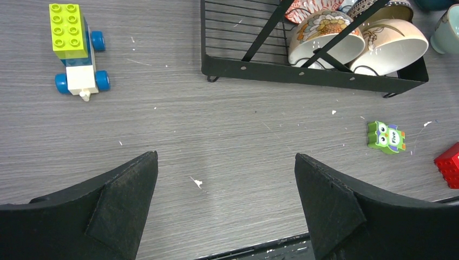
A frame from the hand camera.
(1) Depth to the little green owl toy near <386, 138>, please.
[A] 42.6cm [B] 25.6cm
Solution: [A] 42.6cm
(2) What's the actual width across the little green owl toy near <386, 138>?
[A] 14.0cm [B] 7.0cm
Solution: [B] 7.0cm
